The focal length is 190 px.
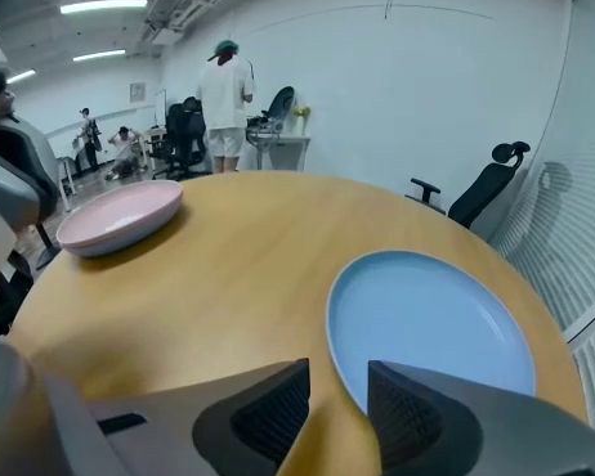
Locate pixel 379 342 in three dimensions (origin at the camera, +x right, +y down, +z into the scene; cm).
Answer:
(8.4, 11.0, 17.4)

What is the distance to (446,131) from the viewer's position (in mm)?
1200

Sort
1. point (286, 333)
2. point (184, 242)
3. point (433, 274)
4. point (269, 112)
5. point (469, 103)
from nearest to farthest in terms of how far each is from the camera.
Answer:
point (286, 333), point (433, 274), point (184, 242), point (469, 103), point (269, 112)

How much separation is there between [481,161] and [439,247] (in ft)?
4.626

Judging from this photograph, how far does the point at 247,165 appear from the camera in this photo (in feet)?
9.868

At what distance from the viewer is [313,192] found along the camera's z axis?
0.560m

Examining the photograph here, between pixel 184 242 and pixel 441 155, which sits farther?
pixel 441 155

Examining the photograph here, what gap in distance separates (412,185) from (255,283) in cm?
176.0

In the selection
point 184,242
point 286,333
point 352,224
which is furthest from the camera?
point 352,224

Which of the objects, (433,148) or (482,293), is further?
(433,148)

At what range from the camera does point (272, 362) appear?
0.163m

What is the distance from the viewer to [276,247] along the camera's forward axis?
0.319 metres

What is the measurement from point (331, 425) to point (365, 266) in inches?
7.57

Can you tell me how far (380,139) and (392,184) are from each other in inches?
16.93

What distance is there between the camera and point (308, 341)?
0.183 m

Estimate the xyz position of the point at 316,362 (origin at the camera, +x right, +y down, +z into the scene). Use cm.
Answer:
(1.5, 11.9, 16.5)

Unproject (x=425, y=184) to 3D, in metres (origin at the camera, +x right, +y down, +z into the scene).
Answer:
(0.987, -0.456, 1.333)

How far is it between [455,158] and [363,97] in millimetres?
990

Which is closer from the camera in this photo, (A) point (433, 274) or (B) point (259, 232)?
(A) point (433, 274)

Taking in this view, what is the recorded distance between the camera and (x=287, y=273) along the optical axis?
269mm

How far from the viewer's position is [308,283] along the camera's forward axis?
0.838ft

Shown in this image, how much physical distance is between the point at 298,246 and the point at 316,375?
20.6cm

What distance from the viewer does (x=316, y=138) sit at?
6.827 feet
